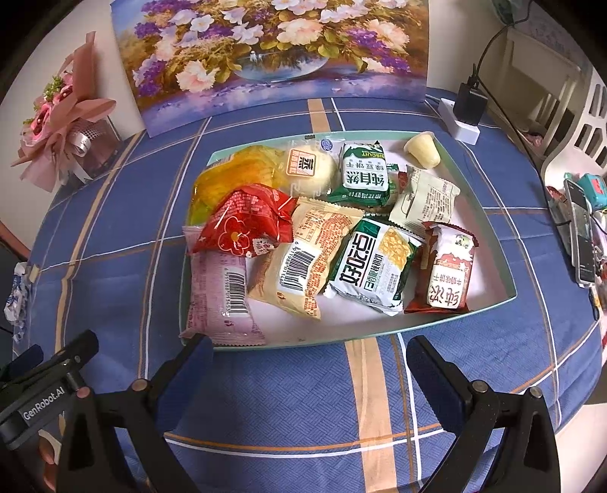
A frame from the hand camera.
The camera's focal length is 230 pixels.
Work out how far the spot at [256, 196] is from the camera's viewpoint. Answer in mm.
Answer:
154 mm
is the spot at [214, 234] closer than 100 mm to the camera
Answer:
no
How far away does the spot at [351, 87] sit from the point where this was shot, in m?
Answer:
0.332 m
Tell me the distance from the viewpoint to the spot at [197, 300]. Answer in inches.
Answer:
6.0 in
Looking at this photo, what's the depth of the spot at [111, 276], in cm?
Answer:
22.3 cm
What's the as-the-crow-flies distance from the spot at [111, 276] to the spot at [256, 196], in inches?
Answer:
9.3 in
